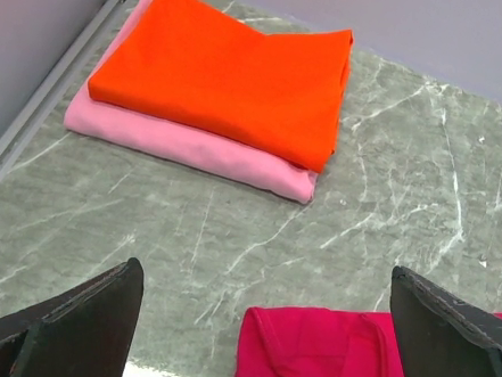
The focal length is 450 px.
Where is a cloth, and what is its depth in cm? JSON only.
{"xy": [191, 65], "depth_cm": 48.6}
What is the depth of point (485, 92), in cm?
66.0
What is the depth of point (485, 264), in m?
0.508
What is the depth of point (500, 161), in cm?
60.2
